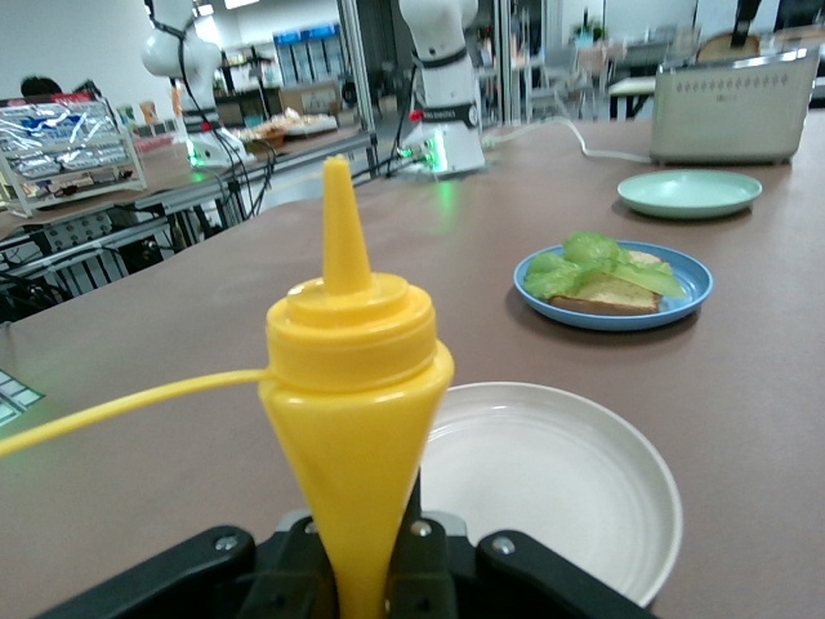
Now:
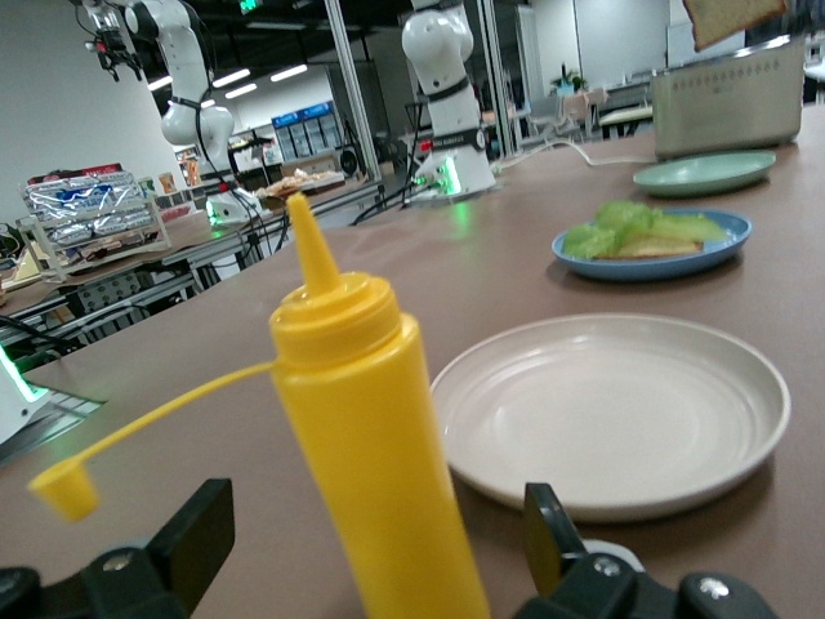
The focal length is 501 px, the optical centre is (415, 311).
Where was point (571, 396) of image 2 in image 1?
[489, 476]
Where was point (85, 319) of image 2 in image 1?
[51, 258]
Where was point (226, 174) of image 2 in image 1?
[209, 113]
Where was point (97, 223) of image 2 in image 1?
[66, 157]
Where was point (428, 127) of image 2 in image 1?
[421, 92]
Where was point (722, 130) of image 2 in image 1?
[719, 140]
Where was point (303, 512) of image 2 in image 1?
hidden
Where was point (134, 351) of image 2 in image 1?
[85, 329]
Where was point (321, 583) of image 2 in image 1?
out of view
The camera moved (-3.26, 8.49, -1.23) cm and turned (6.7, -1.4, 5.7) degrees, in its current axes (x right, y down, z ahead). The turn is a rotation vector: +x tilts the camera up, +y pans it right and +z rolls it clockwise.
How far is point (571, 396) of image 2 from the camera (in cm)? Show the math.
Match in image 1: (489, 476)
Lens distortion: small
Corrected for the turn = (489, 476) rotated by (-6.7, 1.4, -5.7) degrees = (525, 535)
Disparity in y = 535 - 396 = 139 px
Pixels from centre = 535 - 311 = 224 px
Depth = (focal length · move down - pixels from centre · move ahead) / disparity = (501 · 8.49 - 224 · (-1.23)) / 139 = (4253.49 - (-275.52)) / 139 = 4529.01 / 139 = 32.6 cm
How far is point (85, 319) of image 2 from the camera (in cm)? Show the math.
Match in image 1: (51, 258)
Lens distortion: small
Corrected for the turn = (51, 258) rotated by (-6.7, 1.4, -5.7) degrees = (69, 352)
Disparity in y = 352 - 319 = 33 px
Pixels from centre = 352 - 311 = 41 px
Depth = (focal length · move down - pixels from centre · move ahead) / disparity = (501 · 8.49 - 41 · (-1.23)) / 33 = (4253.49 - (-50.43)) / 33 = 4303.92 / 33 = 130.4 cm
